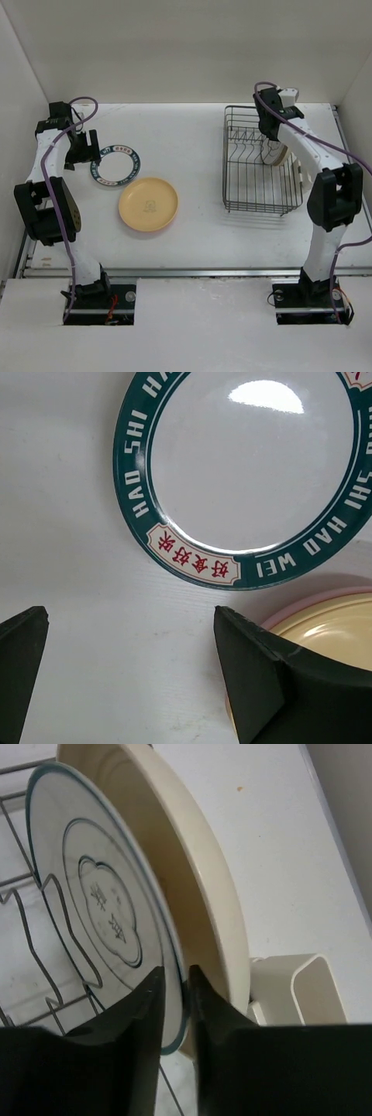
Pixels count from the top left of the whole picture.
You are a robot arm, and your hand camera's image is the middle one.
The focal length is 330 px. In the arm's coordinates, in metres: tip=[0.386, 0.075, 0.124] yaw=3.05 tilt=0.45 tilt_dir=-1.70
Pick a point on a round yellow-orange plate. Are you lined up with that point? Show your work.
Round yellow-orange plate: at (352, 639)
Where the gripper would land: (129, 538)
Gap right in the picture ~ 0.185 m
Gap up in the picture ~ -0.085 m
Picture right, in the arm's axes = (cos(yaw), sin(yaw)) = (cos(3.05), sin(3.05)) = (-0.996, 0.091)
Picture up, in the arm's axes = (-sin(yaw), cos(yaw)) = (-0.091, -0.996)
Move = gap right * picture right + gap up * picture up = 0.185 * (-0.996, 0.091) + (-0.085) * (-0.091, -0.996) = (-0.177, 0.101) m
New position = tip + move = (0.386, 0.075) + (-0.177, 0.101) = (0.209, 0.176) m
Distance to move = sqrt((-0.177)**2 + 0.101**2) = 0.204 m
Lined up (within 0.02 m)? 0.204 >= 0.02, so no
